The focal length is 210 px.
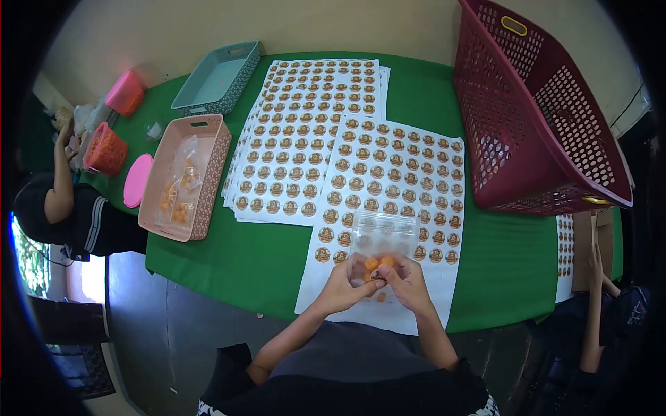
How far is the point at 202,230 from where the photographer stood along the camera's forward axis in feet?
1.38

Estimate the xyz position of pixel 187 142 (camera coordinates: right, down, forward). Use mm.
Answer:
(-447, -175, 496)

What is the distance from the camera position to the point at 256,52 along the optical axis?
56.4 cm

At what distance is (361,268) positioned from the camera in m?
0.33

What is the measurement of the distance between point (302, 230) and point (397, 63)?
589mm

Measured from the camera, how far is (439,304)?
1.229ft

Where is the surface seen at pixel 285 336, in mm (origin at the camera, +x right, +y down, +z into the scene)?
(-86, 220, 289)

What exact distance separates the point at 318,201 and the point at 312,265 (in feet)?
0.44

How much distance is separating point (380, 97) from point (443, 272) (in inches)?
18.00

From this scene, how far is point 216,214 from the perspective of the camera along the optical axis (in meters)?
0.45

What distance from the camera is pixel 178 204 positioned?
442 millimetres

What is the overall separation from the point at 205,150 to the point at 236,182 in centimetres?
15.3

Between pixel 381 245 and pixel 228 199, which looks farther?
pixel 228 199

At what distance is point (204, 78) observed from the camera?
23.12 inches

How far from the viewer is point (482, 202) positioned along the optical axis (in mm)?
388

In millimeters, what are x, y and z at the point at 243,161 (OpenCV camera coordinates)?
(-232, -96, 477)

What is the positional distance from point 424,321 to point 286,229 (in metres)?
0.32

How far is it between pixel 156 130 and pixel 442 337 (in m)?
0.97

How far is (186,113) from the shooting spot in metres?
0.50
